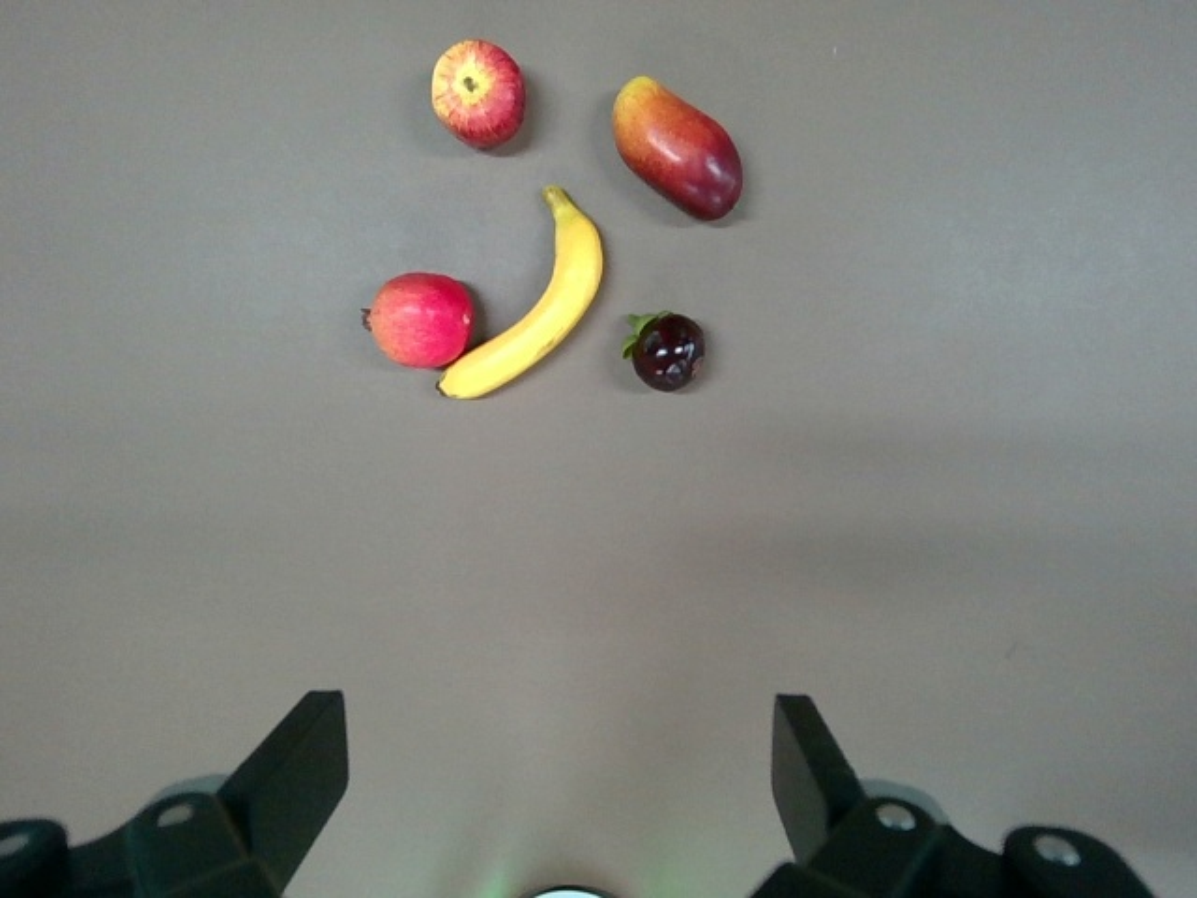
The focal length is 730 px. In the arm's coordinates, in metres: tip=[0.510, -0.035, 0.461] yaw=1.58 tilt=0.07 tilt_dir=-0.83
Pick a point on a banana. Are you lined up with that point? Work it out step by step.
Banana: pixel (509, 354)
Spot straight below the gripper: (619, 457)
Gap right in the picture ≈ -0.086 m
Gap up in the picture ≈ 0.090 m
Picture right, in the arm's axes = (cos(yaw), sin(yaw)) = (cos(1.58), sin(1.58)) = (-0.009, 1.000)
Picture up, in the arm's axes = (-sin(yaw), cos(yaw)) = (-1.000, -0.009)
Move = gap right · picture right + gap up · picture up = -0.086 · (-0.009, 1.000) + 0.090 · (-1.000, -0.009) = (-0.089, -0.087) m
Goal = tip + move = (0.510, -0.035) + (-0.089, -0.087) = (0.421, -0.122) m
Distance to move = √((-0.089)² + (-0.087)²) = 0.124 m
Lined up (within 0.02 m)? 0.124 ≥ 0.02, so no
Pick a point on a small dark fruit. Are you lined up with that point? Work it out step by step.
Small dark fruit: pixel (666, 345)
Spot straight below the gripper: (619, 457)
Gap right in the picture ≈ 0.039 m
Gap up in the picture ≈ 0.095 m
Picture right, in the arm's axes = (cos(yaw), sin(yaw)) = (cos(1.58), sin(1.58)) = (-0.009, 1.000)
Picture up, in the arm's axes = (-sin(yaw), cos(yaw)) = (-1.000, -0.009)
Move = gap right · picture right + gap up · picture up = 0.039 · (-0.009, 1.000) + 0.095 · (-1.000, -0.009) = (-0.095, 0.038) m
Goal = tip + move = (0.510, -0.035) + (-0.095, 0.038) = (0.415, 0.003) m
Distance to move = √((-0.095)² + 0.038²) = 0.102 m
Lined up (within 0.02 m)? 0.102 ≥ 0.02, so no
